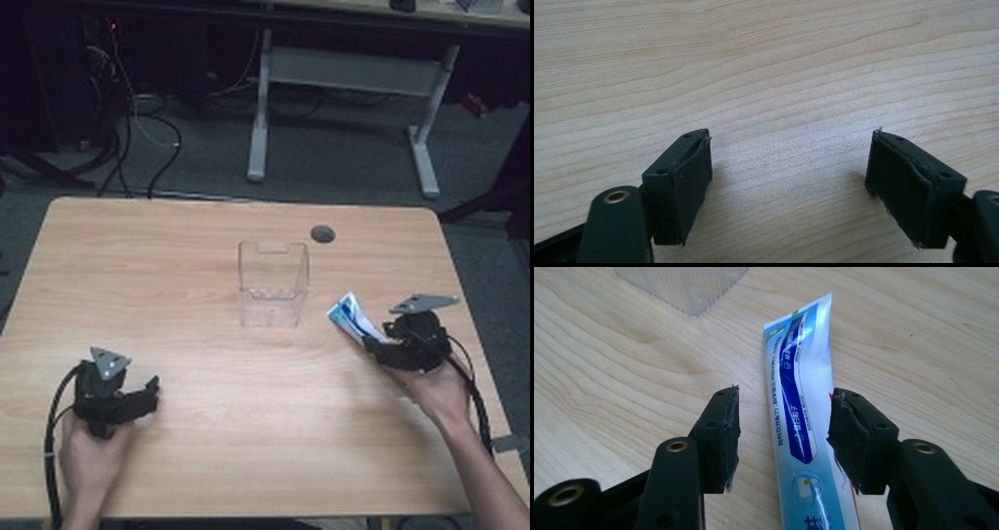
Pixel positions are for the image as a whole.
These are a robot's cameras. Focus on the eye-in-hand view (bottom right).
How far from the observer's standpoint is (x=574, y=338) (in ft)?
0.61

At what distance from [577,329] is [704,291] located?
10.8 cm

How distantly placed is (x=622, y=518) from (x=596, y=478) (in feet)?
0.36

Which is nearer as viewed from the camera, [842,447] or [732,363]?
[842,447]

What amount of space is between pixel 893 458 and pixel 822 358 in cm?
10.0

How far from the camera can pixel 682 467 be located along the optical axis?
0.06 m

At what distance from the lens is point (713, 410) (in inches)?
3.31

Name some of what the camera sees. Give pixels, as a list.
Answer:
- clear container (682, 285)

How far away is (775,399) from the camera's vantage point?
0.458ft

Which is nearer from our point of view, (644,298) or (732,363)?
(732,363)

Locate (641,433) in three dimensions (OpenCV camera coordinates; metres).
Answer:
(-0.083, 0.023, 0.158)

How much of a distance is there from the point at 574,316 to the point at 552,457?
0.12m

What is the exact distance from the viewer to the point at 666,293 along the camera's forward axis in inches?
7.46

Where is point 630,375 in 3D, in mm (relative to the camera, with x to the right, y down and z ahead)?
(-99, -16, 175)

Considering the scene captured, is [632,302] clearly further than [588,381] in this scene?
Yes

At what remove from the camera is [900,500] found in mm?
65

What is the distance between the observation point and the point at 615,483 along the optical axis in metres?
0.14

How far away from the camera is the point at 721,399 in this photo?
3.67 inches
